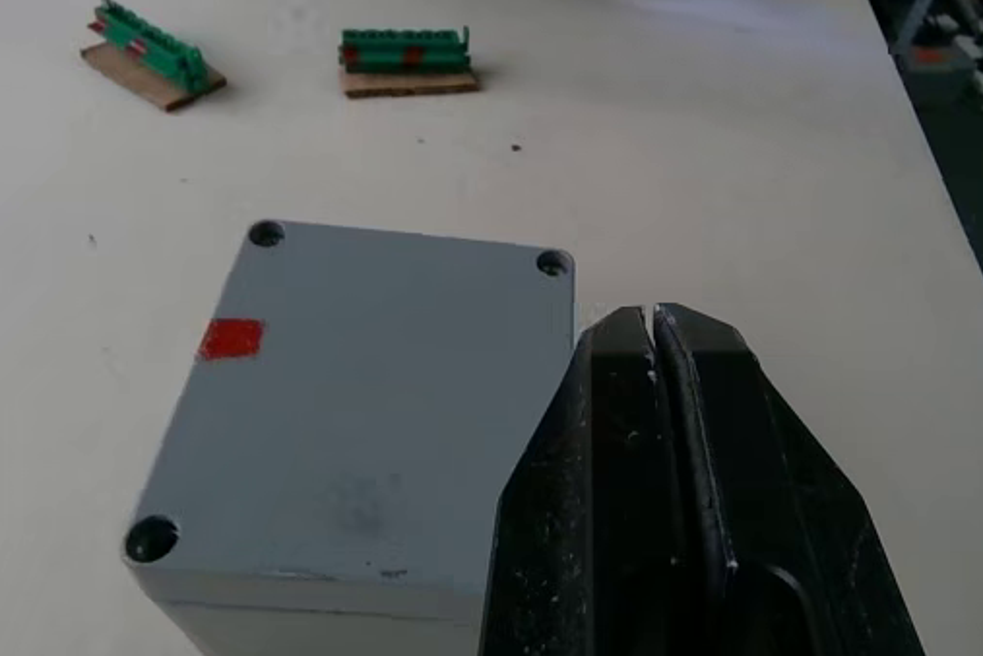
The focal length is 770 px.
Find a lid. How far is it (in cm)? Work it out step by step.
Location: (365, 389)
Edge pixels: (332, 611), (371, 232)
Span in the image = √((371 - 332)² + (611 - 232)²) = 381 px
Real span ≈ 7.7 cm
Depth = focal length · real span / span in the image = 770 · 7.7 / 381 = 15.6 cm
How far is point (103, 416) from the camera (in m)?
0.188
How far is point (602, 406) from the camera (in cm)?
7.1
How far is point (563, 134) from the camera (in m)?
0.284
